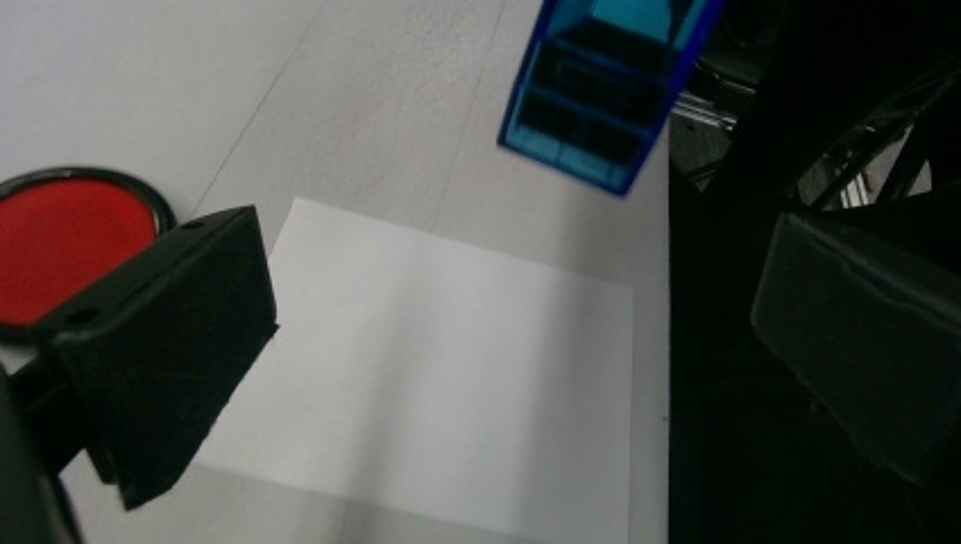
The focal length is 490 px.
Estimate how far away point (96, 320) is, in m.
0.05
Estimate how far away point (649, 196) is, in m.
0.24
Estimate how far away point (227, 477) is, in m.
0.15
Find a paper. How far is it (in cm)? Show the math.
Pixel: (431, 400)
Edges: (409, 511), (475, 247)
Size in pixels = sqrt((475 - 409)^2 + (511 - 247)^2) = 272 px
Actual size ≈ 10.2 cm
Depth = focal length * actual size / size in pixels = 490 * 10.2 / 272 = 18.4 cm
